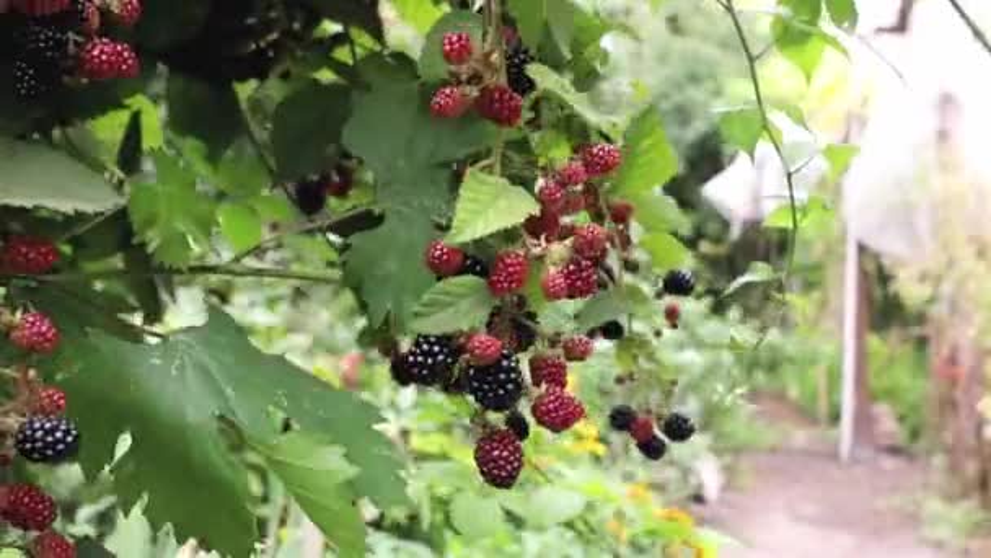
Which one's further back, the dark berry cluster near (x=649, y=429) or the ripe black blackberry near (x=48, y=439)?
the dark berry cluster
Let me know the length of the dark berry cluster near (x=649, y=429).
approximately 37 millimeters
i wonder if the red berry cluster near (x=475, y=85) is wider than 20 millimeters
yes
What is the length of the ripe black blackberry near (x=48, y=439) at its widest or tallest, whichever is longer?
approximately 22 millimeters
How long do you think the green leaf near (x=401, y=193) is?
approximately 93 millimeters
